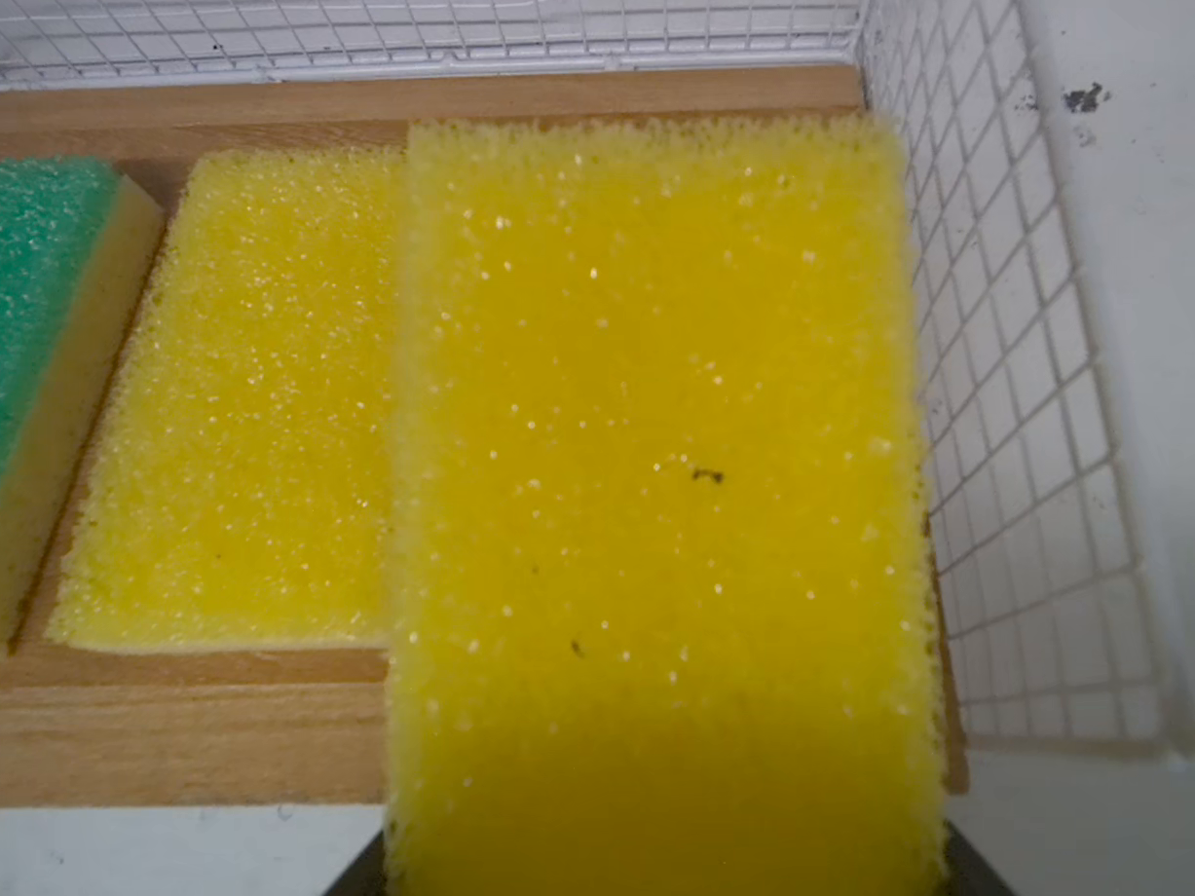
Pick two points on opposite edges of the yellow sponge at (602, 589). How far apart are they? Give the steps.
True size ~ 6.3 cm
Edge pixels: (403, 594), (929, 583)
Apparent size = sqrt((929 - 403)**2 + (594 - 583)**2) = 526 px
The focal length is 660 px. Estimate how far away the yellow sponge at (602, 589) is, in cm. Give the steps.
Distance from the camera = focal length * true size / apparent size = 660 * 6.3 / 526 = 7.9 cm
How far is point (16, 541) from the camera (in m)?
0.147
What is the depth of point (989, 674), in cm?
12.5
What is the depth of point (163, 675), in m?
0.144
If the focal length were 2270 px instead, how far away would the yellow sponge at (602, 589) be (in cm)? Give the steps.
Distance from the camera = focal length * true size / apparent size = 2270 * 6.3 / 526 = 27.2 cm
